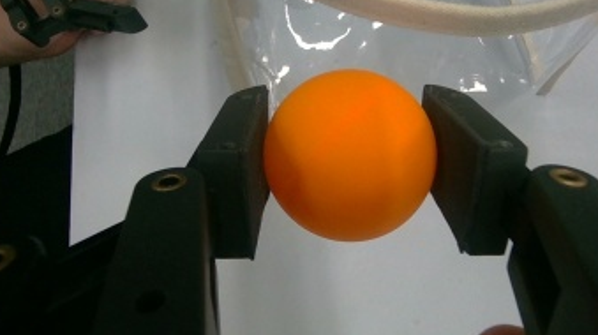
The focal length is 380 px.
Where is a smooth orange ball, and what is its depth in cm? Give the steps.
Location: (348, 138)
Endpoints: (289, 94), (410, 215)
Size in pixels = sqrt((410 - 289)^2 + (215 - 94)^2) = 171 px
Real size: about 4.2 cm
Depth = focal length * real size / size in pixels = 380 * 4.2 / 171 = 9.3 cm
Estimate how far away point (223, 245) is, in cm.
8.3
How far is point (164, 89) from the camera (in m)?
0.34
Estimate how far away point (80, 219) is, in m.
0.30
